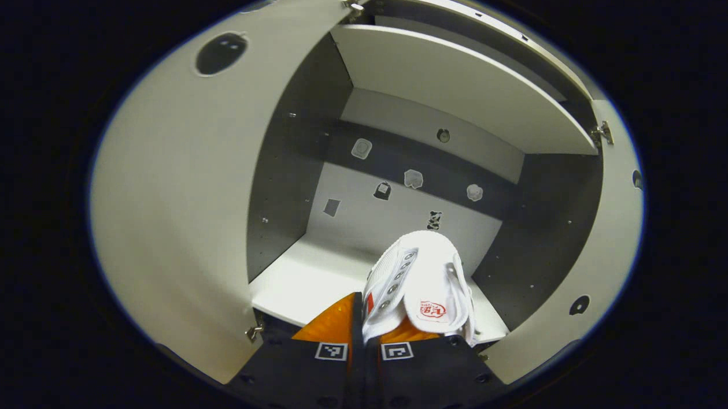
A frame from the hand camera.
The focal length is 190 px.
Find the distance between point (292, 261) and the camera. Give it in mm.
313 millimetres
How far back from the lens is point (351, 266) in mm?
364 millimetres
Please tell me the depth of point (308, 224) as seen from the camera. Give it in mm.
450 millimetres
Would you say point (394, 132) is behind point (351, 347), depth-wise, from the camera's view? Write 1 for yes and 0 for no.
1
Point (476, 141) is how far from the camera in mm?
349 millimetres
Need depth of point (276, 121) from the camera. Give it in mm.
165 millimetres
